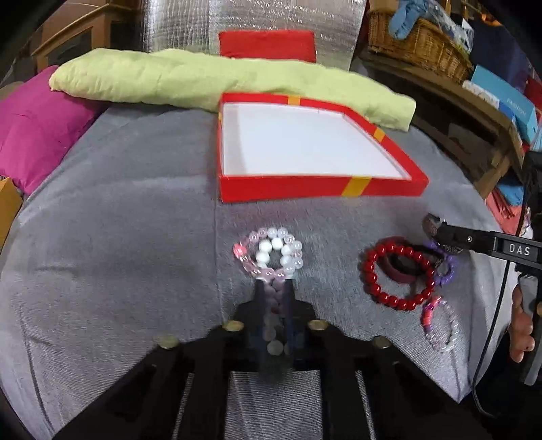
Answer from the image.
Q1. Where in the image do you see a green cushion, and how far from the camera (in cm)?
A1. (203, 78), 27.5 cm

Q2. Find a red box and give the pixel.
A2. (322, 189)

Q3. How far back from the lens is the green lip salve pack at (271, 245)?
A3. I can't spot any green lip salve pack.

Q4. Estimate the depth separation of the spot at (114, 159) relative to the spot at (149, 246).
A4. 6.5 cm

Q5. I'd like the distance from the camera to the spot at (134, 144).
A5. 24.0 cm

